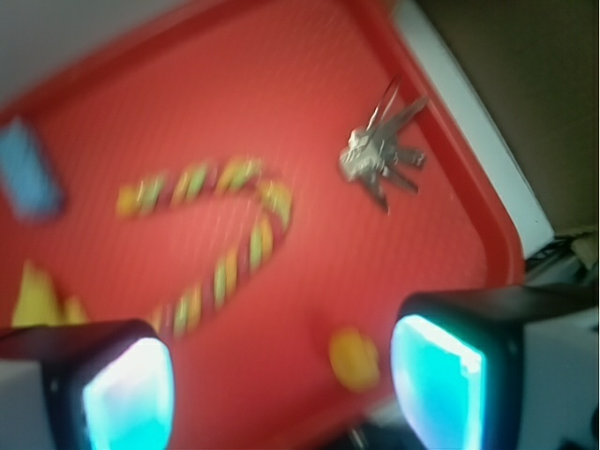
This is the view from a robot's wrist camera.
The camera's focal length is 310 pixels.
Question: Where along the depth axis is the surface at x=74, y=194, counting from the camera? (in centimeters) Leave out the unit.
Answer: 21.2

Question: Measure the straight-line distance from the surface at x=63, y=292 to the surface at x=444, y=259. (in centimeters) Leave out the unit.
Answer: 26.4

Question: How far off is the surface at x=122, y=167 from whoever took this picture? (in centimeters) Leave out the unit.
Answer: 21.4

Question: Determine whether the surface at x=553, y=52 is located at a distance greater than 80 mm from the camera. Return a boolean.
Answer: true

